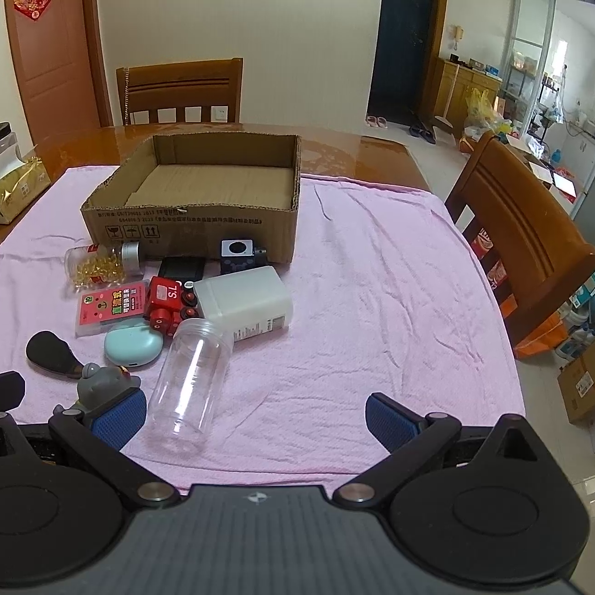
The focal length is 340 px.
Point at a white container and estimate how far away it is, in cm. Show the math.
Pixel: (249, 302)
Opposite edges: (201, 314), (289, 294)
Apparent size = sqrt((289 - 201)**2 + (314 - 294)**2) = 90 px
Real size ~ 8.5 cm
Depth = focal length * real size / apparent size = 340 * 8.5 / 90 = 32.1 cm
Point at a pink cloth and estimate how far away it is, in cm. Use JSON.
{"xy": [397, 312], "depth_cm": 35.5}
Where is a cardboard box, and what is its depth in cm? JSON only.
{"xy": [186, 193], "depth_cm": 47.9}
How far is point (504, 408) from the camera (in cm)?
27.5
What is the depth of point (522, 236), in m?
0.413
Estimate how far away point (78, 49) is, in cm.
145.5
